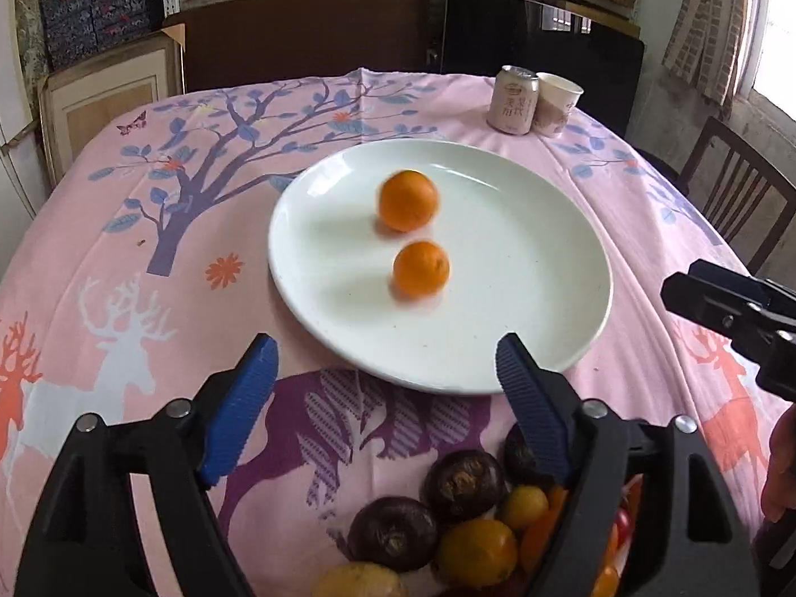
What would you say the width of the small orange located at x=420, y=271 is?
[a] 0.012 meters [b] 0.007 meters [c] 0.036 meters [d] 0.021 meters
c
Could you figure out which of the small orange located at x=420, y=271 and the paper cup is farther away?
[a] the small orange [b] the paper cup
b
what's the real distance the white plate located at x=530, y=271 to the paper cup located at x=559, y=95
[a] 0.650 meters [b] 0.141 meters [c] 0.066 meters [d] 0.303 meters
d
